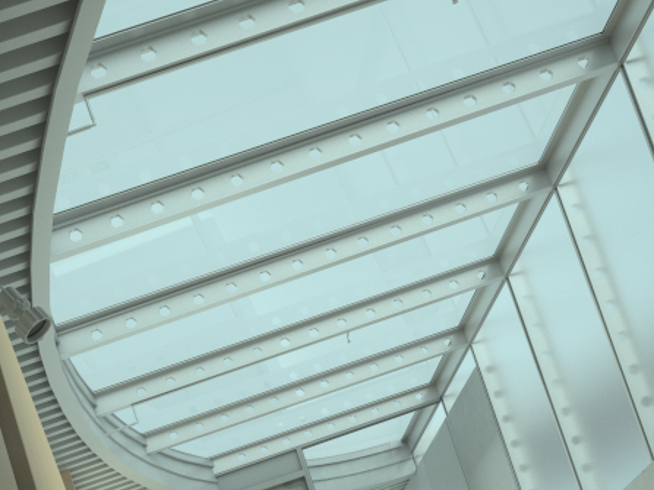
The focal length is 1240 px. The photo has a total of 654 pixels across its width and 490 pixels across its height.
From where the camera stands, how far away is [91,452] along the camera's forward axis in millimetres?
12187

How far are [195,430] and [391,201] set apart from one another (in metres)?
4.11

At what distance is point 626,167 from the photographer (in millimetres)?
10353

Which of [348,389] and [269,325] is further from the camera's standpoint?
[348,389]

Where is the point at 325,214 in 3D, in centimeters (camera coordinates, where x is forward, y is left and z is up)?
(1090, 2, 22)

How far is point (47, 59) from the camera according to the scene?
684cm

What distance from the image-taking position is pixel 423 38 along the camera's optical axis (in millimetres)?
9223

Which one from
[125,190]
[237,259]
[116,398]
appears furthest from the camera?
[116,398]

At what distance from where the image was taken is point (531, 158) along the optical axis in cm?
1160

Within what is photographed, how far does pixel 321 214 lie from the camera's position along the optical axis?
1087 centimetres

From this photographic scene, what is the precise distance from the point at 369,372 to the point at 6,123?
7919mm

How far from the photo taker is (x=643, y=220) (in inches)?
402

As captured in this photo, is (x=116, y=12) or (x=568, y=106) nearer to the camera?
(x=116, y=12)

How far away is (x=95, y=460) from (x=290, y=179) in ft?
14.3

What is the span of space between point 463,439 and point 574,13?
6908 mm

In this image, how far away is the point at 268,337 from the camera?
12708 millimetres

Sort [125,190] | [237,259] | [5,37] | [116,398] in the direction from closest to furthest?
[5,37], [125,190], [237,259], [116,398]

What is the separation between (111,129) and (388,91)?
6.87 feet

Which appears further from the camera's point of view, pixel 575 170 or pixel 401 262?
pixel 401 262

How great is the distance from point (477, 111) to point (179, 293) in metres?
2.83

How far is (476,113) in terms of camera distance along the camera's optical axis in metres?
9.93

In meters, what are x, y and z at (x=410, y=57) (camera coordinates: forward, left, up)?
(9.36, -0.55, 1.16)

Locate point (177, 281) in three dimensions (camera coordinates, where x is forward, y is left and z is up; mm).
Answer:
(10856, 1238, -290)
